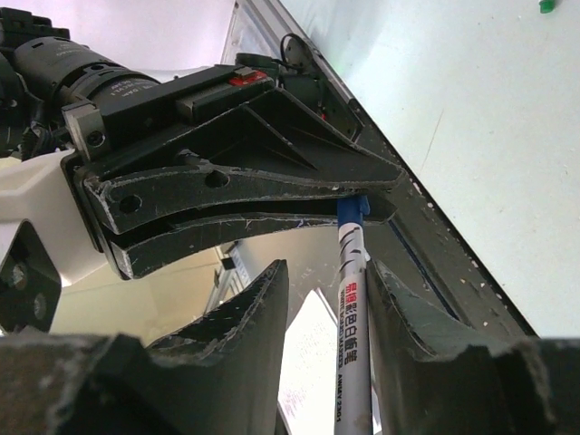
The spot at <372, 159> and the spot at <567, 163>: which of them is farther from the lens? The spot at <567, 163>.
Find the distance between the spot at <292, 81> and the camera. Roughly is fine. Around 0.50 m.
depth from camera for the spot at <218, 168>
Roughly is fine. Around 0.16 m.
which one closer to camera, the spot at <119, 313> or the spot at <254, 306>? The spot at <254, 306>.
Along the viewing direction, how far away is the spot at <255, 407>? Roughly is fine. Around 0.08 m.
